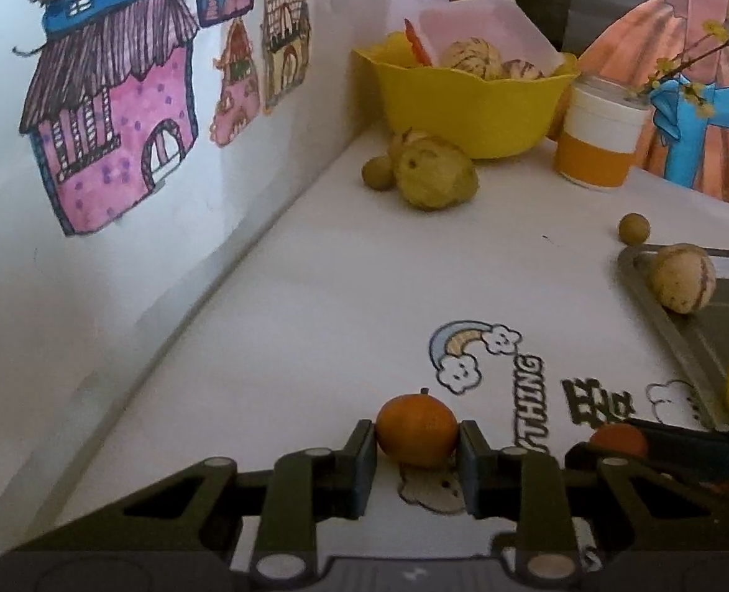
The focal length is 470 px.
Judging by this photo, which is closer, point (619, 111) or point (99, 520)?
point (99, 520)

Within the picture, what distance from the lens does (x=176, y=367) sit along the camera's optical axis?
196mm

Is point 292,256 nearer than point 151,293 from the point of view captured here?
No

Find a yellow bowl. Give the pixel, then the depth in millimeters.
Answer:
(473, 105), 350 millimeters

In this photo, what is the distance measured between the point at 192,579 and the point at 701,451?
0.527 ft

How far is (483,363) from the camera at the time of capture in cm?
21.1

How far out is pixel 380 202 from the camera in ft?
1.110

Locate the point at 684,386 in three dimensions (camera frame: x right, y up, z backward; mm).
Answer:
(170, -47, -199)

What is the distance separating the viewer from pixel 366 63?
431 mm

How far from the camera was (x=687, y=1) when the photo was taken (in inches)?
19.64

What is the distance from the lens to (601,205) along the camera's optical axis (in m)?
0.375

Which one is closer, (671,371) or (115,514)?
(115,514)

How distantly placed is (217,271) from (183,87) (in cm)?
11.2

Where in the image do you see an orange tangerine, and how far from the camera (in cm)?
[417, 428], 14.3 cm

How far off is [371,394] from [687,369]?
6.47 inches

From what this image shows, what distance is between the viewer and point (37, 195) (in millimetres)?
109

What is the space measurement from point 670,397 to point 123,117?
0.887 feet

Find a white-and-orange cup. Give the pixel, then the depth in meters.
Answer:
[599, 146], 0.379 meters

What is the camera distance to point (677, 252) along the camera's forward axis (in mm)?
240

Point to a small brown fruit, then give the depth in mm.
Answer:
(632,228), 312 mm

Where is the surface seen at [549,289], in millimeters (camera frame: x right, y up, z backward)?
(111, 5, -264)
